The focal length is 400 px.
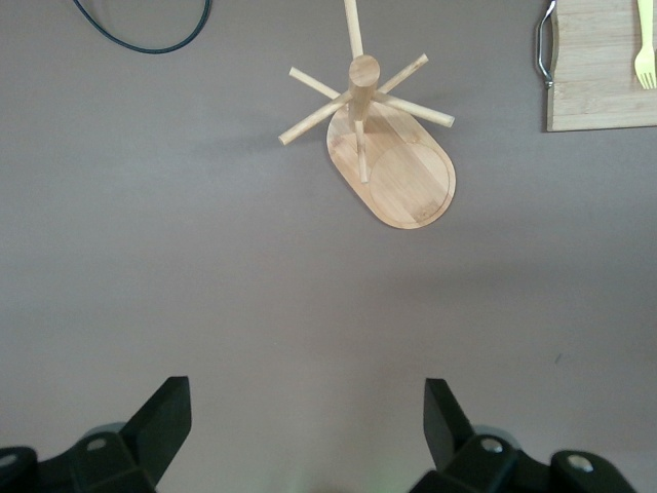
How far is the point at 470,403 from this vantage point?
2.166ft

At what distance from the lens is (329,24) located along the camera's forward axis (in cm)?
57.1

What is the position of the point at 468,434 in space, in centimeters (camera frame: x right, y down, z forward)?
(4.0, 5.4, 11.6)

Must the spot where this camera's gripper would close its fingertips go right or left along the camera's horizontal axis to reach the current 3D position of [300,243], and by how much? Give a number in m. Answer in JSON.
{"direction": "left", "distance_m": 0.039}

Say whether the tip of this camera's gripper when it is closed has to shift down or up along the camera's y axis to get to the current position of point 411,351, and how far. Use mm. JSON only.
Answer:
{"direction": "down", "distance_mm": 102}

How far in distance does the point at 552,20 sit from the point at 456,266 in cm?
37.4

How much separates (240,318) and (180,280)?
115 mm

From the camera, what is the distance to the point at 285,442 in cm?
68.2

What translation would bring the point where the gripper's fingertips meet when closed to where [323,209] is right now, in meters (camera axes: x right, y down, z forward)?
(-0.002, -0.127, 0.451)

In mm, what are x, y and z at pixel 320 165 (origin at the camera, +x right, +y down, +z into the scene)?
(-17, -129, 604)

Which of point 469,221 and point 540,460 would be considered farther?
point 540,460

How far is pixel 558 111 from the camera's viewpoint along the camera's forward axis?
22.32 inches

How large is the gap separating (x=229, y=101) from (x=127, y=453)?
22.56 inches

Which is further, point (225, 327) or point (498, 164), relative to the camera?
point (225, 327)

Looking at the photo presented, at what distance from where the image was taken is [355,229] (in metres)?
0.619

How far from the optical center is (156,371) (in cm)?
66.8

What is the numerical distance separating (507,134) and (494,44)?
128mm

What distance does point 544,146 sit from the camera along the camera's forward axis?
589 mm

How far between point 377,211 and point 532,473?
1.692 feet

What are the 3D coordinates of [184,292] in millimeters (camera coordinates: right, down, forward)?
(-239, 67, 643)

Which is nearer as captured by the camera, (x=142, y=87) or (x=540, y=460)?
(x=142, y=87)

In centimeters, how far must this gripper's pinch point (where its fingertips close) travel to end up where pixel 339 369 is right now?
51.1

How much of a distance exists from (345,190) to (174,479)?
1.931 feet

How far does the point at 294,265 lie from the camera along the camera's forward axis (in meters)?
0.631

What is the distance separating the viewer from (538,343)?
64.0 cm
